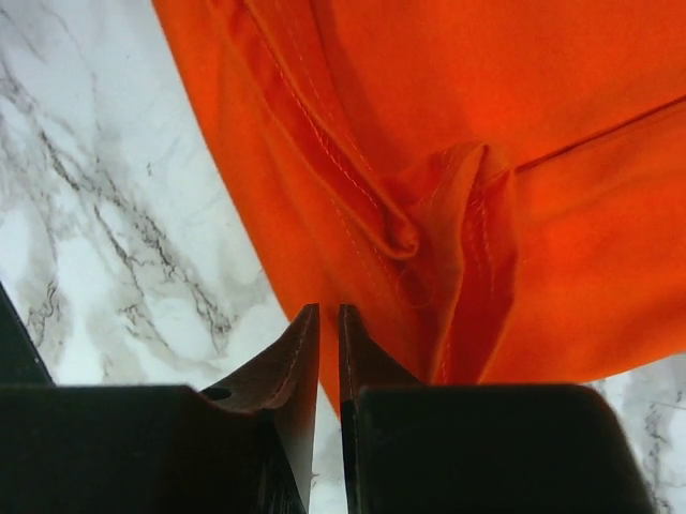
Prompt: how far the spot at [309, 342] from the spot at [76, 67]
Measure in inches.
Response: 6.4 in

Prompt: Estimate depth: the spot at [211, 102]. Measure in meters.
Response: 0.163 m

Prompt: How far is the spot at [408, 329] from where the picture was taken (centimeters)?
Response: 16.1 cm

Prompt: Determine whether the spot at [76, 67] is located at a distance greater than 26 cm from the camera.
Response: no

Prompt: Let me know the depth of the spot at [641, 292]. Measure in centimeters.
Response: 14.8 cm

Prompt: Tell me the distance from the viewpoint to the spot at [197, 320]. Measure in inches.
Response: 7.9 in

